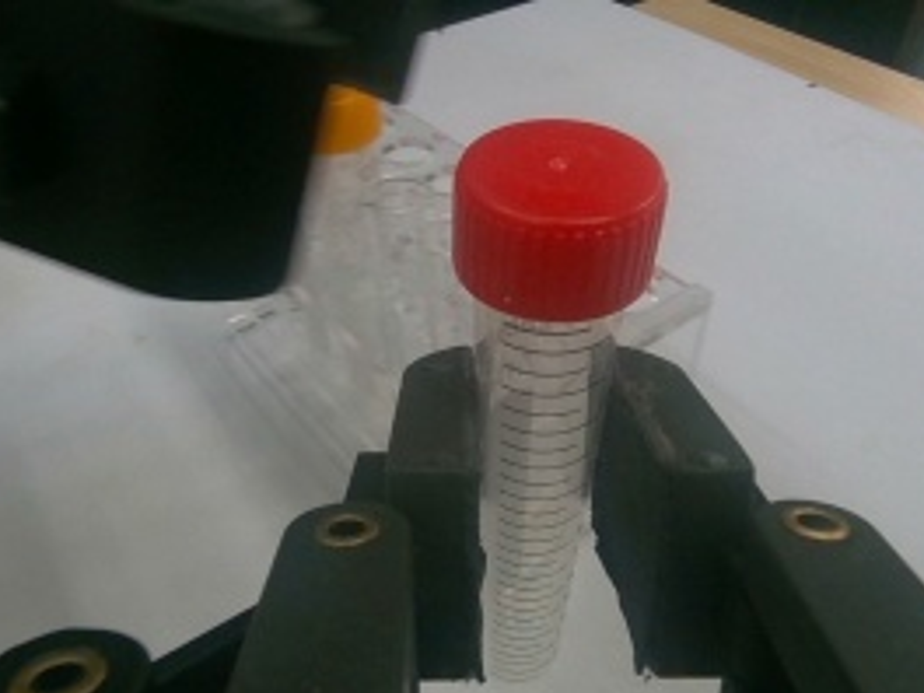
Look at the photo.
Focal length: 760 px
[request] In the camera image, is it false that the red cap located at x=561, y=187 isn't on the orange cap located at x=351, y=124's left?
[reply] No.
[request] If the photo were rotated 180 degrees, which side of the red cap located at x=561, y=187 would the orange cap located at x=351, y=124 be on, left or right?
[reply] Right.
